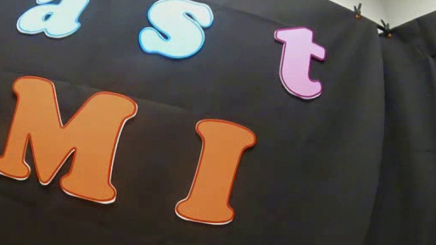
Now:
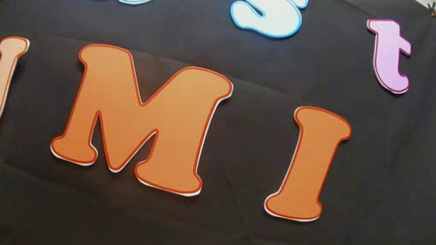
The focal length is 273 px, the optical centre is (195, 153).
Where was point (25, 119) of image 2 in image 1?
out of view
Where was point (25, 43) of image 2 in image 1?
out of view
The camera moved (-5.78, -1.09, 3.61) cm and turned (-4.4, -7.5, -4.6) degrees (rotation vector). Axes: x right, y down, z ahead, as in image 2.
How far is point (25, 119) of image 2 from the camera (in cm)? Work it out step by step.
In image 1: out of view, so can't triangulate
Estimated depth: about 54.9 cm
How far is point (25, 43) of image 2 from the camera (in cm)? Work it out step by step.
In image 1: out of view, so can't triangulate
Estimated depth: about 52.4 cm
